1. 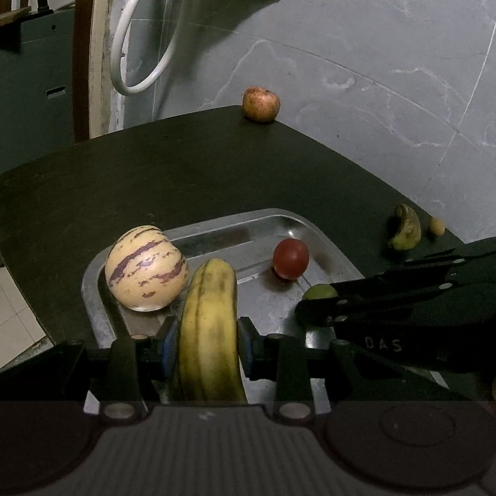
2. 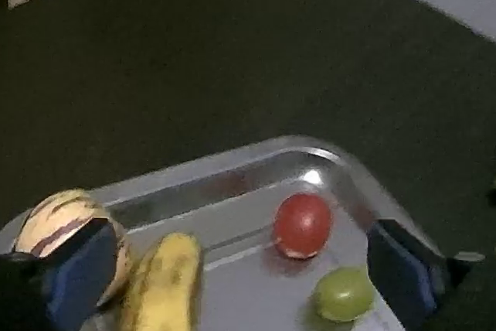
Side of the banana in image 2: left.
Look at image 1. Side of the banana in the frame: right.
